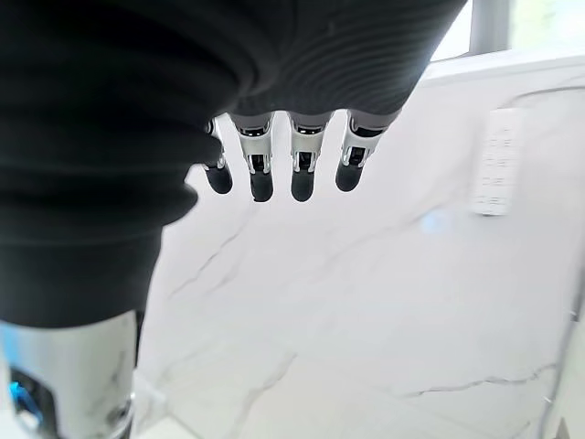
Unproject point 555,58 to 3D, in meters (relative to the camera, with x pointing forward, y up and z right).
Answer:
(0.570, 0.354, 0.555)

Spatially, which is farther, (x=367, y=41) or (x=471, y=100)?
(x=471, y=100)

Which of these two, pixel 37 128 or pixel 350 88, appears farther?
pixel 350 88

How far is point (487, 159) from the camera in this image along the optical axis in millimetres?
635

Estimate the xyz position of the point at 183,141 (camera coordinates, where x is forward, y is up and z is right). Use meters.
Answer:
(0.050, 0.016, -0.017)

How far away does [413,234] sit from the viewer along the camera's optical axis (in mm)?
751

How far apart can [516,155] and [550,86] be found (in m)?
0.149

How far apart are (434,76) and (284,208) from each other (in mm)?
546

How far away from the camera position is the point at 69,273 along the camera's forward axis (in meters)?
0.050

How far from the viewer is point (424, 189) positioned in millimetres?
727

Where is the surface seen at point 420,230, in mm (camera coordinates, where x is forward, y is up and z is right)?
(741, 11, 359)

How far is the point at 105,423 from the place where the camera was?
0.192 feet

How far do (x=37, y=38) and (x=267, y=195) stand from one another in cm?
17.2

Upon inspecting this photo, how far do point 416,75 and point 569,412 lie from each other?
831 mm

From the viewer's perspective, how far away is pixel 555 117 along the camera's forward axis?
1.909 ft

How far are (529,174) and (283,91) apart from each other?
771 mm

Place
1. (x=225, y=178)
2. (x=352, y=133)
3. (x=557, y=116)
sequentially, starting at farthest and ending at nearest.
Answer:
(x=557, y=116) → (x=225, y=178) → (x=352, y=133)

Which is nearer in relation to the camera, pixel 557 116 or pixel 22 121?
pixel 22 121

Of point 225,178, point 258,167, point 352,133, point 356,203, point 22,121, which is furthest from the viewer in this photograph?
point 356,203

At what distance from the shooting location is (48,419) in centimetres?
5.5

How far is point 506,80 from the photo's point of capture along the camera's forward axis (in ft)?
2.031

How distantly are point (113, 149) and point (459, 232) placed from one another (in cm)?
79.6

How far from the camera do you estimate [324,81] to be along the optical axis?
0.062 m
